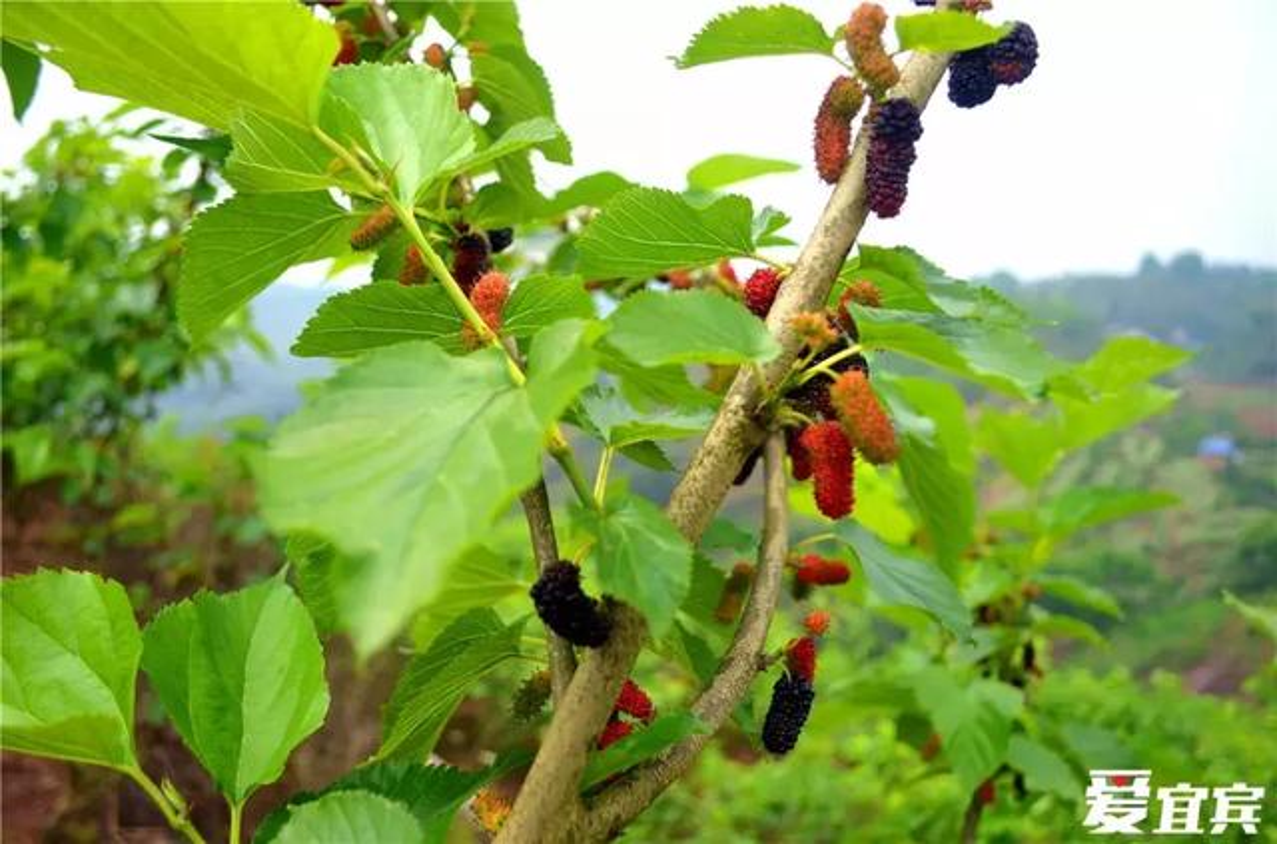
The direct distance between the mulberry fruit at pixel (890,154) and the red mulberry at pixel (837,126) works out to 31mm.
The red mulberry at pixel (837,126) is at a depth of 471mm.
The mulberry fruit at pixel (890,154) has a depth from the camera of 444mm.
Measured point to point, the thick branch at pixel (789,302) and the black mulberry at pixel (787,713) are 103mm apart.
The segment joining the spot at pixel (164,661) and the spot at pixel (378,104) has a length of 142mm.
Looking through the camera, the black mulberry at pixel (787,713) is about 458mm away.
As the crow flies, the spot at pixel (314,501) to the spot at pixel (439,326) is 121mm.
